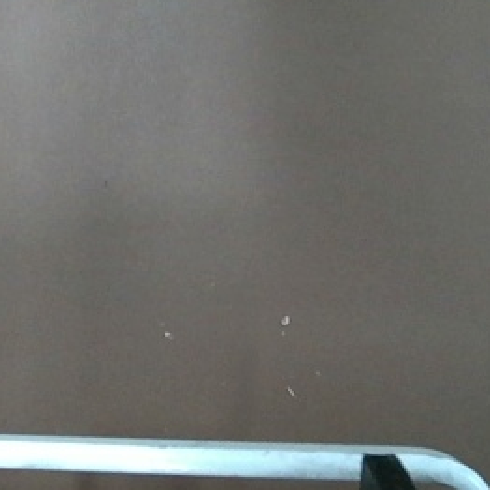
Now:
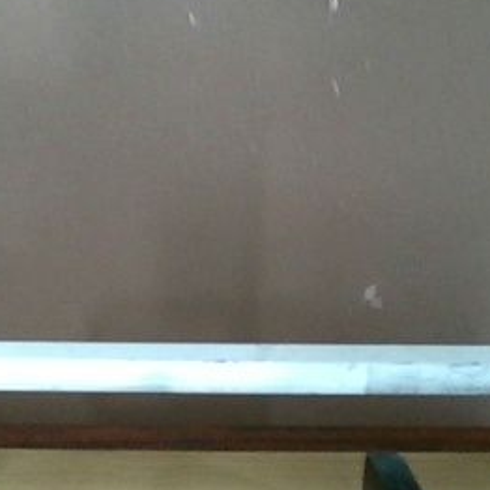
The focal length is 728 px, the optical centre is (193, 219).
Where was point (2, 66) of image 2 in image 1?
[9, 371]
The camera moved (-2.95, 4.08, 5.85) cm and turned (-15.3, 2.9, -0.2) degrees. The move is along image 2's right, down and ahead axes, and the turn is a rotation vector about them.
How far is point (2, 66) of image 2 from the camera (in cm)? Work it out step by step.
Same point in image 1: (9, 371)
Lens distortion: small
With the camera's turn undone = (9, 371) rotated by (15.3, -2.9, 0.2) degrees = (-27, 174)
Disparity in y = 174 - 66 = 108 px
Pixels from centre = 174 - 219 = -45 px
Depth = (focal length × move down - pixels from centre × move ahead) / disparity = (728 × 4.08 - (-45) × 5.85) / 108 = (2970.24 - (-263.25)) / 108 = 3233.49 / 108 = 29.9 cm
